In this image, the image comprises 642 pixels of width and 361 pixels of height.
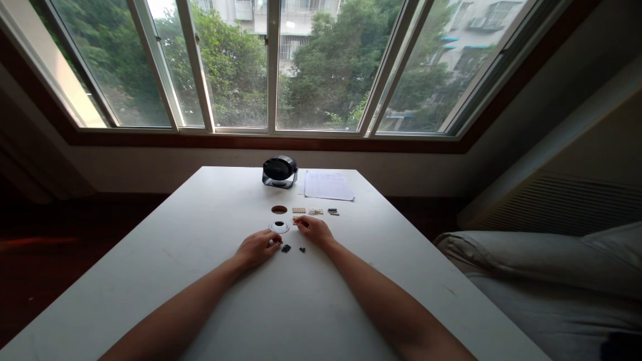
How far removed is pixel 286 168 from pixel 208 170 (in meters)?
0.511

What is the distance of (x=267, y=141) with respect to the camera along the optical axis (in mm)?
1424

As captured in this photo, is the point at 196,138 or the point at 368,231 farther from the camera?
the point at 196,138

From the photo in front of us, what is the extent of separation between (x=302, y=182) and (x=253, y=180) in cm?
24.7

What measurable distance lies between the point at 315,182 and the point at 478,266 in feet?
3.125

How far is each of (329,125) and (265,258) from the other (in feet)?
25.951

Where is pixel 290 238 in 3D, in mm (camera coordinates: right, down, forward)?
(-91, 229, 514)

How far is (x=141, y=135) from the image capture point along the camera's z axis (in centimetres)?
108.9

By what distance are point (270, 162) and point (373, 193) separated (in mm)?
492

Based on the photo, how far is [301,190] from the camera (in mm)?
787

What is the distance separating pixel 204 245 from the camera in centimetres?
43.3

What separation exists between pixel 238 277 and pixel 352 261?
0.259 m

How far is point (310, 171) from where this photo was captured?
993 mm

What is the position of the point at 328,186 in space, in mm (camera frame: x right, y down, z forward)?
(27, 34, 866)

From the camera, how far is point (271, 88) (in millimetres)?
1079

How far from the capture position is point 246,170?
0.922m

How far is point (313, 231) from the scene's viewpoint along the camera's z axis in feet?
1.622

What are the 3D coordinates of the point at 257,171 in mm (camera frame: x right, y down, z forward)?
(-353, -68, 922)

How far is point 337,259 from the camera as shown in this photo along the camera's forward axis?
1.423 ft
